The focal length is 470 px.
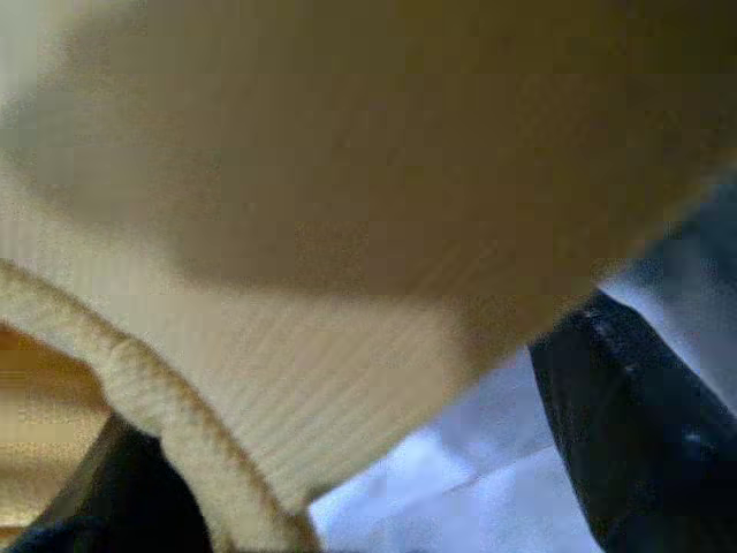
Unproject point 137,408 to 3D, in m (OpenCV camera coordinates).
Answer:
(-0.031, 0.018, 0.062)

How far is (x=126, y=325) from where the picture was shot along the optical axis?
0.07 metres

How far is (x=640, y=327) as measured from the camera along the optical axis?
68 millimetres

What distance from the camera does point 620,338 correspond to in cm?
6.7

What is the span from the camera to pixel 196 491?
0.204 ft

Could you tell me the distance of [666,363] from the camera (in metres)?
0.06

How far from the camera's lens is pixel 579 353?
2.83 inches

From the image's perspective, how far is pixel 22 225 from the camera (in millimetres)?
60

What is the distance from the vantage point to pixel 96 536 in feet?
0.20

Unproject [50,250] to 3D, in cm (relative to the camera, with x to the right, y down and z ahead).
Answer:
(-4.2, -0.3, 6.1)

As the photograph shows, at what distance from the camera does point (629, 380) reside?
63 mm
